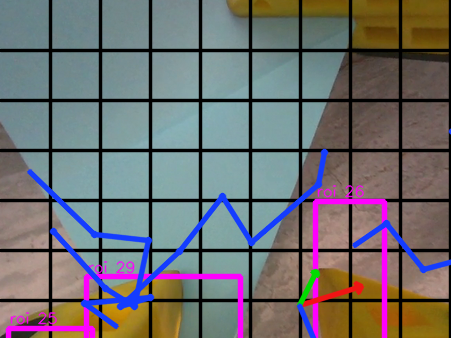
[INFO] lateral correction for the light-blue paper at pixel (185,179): left
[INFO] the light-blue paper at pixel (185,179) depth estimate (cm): 9
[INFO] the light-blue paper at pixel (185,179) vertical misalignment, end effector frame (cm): up by 3
